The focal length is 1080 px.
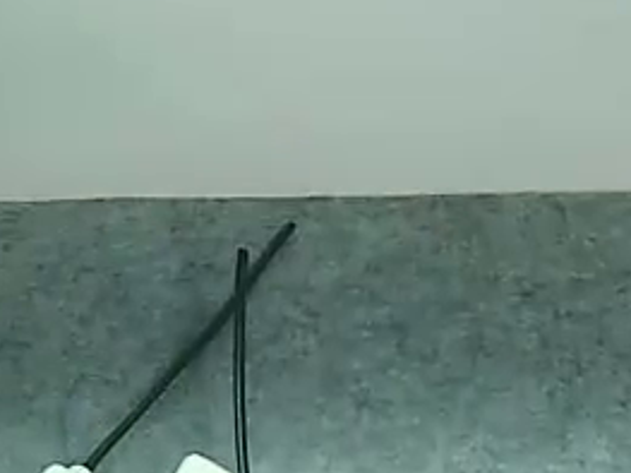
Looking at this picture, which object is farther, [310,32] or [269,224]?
[269,224]

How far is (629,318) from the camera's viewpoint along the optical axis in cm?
40.9

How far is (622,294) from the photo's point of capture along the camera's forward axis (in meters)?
0.415

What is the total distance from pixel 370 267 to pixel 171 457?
108mm

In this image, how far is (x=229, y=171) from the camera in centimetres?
43.0

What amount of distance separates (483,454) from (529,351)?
4.6cm

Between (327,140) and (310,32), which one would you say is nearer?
(310,32)

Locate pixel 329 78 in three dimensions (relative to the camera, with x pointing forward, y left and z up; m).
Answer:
(0.393, -0.005, 0.057)

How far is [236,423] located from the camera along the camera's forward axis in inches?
14.86

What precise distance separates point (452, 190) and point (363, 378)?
0.314 feet

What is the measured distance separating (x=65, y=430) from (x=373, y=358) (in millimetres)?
113

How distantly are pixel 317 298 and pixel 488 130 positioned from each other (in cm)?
9.1

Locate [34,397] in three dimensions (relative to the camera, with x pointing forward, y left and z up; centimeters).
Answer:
(38.1, 10.1, -5.8)

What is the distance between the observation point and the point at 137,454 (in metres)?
0.370

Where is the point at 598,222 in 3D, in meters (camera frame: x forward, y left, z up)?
(0.434, -0.111, 0.005)

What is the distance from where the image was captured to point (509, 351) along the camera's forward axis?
39.9 cm

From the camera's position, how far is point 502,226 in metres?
0.432

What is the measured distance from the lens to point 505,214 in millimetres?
435

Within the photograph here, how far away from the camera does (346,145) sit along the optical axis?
42.1 centimetres

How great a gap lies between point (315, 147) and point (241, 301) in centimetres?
6.7
